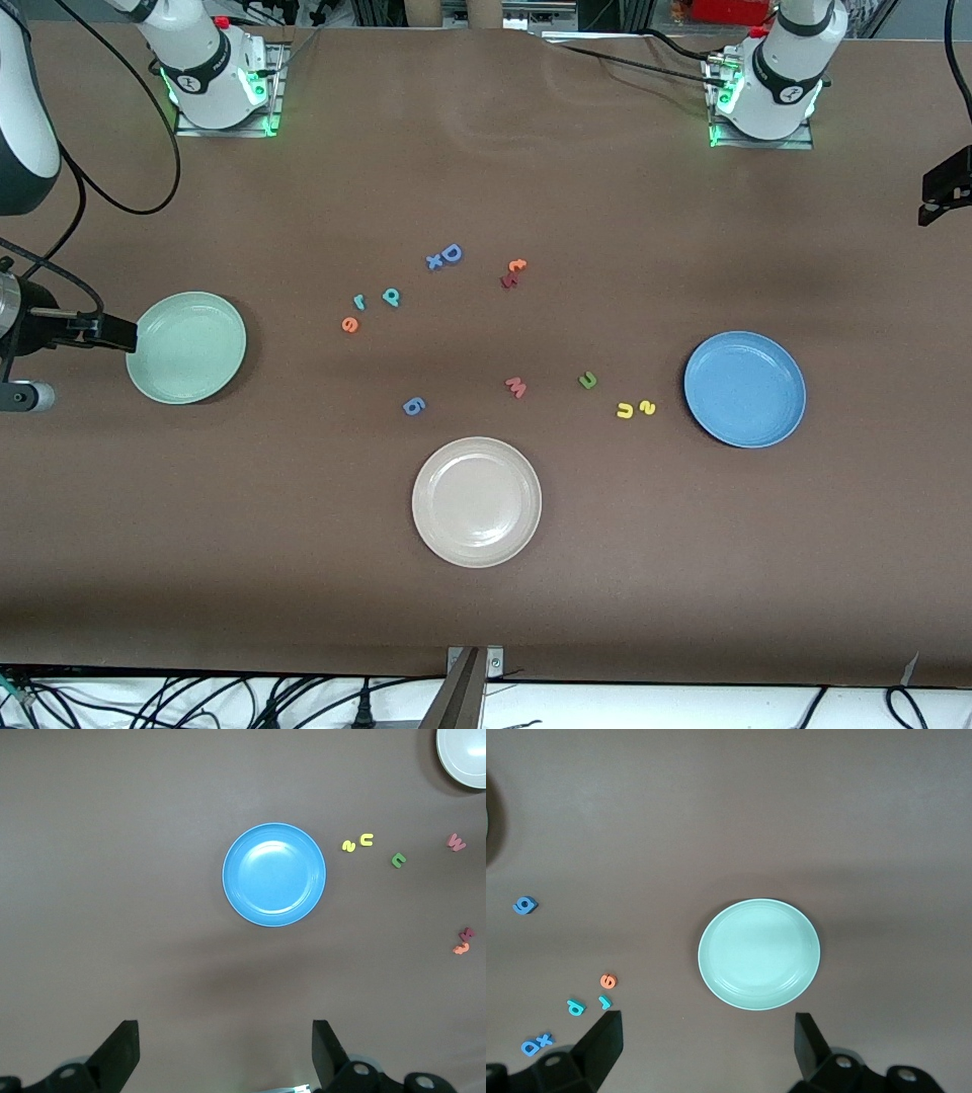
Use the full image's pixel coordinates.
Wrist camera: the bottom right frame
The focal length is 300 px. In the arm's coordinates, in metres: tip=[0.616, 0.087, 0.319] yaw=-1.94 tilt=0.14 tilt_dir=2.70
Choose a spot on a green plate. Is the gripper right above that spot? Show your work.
Green plate: at (758, 954)
Where the gripper would land: (723, 898)
Offset right in the image ~ 0.057 m
Offset up in the image ~ -0.097 m
Image right, in the arm's axes = (cos(yaw), sin(yaw)) = (cos(-1.94), sin(-1.94)) = (-0.361, -0.933)
Image up, in the arm's axes = (-sin(yaw), cos(yaw)) = (0.933, -0.361)
Move = offset right * image right + offset up * image up = 0.057 * (-0.361, -0.933) + (-0.097) * (0.933, -0.361) = (-0.111, -0.018) m
Goal = tip + move = (0.616, 0.087) + (-0.111, -0.018) = (0.505, 0.069) m
Distance to move = sqrt((-0.111)**2 + (-0.018)**2) = 0.112 m
Lined up (within 0.02 m)? 0.112 >= 0.02, so no
